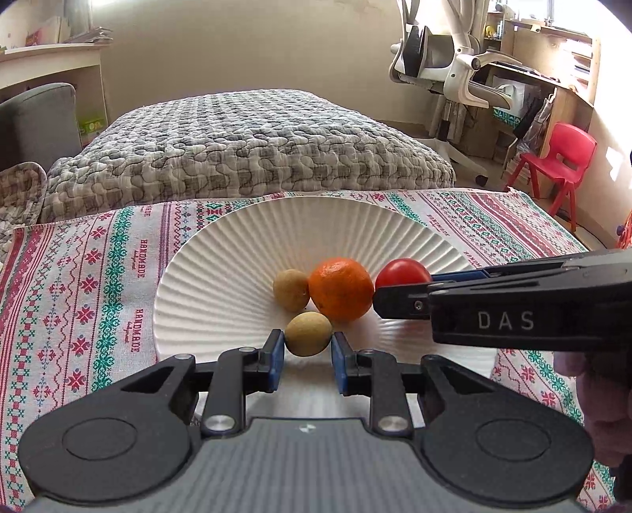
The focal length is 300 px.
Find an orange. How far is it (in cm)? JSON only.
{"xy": [341, 285], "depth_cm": 17.6}
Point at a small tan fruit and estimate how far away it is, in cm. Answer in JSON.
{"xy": [308, 332], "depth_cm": 15.0}
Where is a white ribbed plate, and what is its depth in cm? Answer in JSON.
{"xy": [213, 305], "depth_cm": 17.7}
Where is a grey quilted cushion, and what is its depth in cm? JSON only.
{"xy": [249, 143], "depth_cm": 32.1}
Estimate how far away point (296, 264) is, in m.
0.225
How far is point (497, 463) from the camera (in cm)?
4.0
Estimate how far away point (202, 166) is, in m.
0.298
